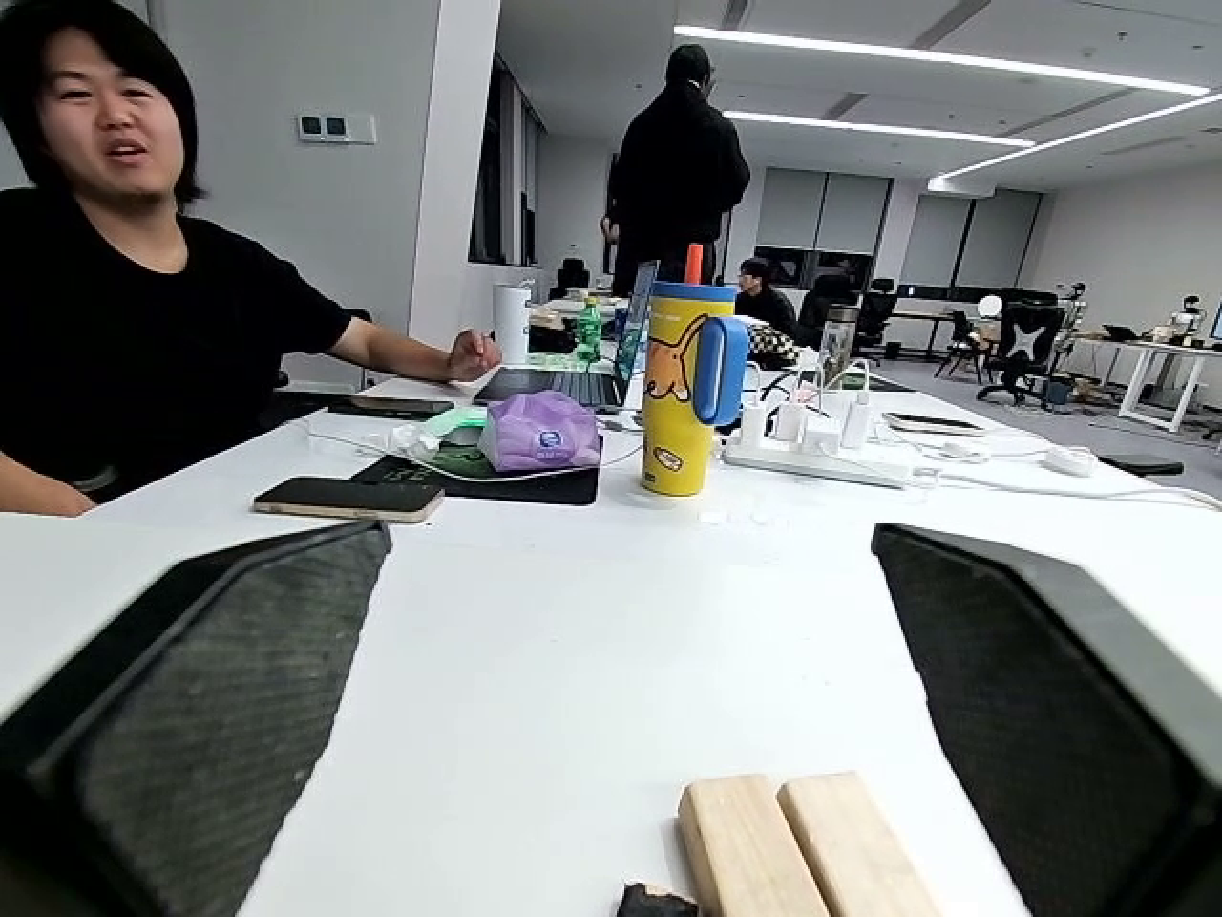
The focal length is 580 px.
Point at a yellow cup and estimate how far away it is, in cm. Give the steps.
Position in the image: (680, 306)
Edges: (686, 495), (701, 287)
Span in pixels = sqrt((701 - 686)**2 + (495 - 287)**2) = 209 px
True span ~ 20.6 cm
Depth = focal length * true span / span in pixels = 580 * 20.6 / 209 = 57.2 cm
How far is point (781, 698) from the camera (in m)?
0.314
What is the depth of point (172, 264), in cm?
79.8
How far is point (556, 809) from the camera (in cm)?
23.8
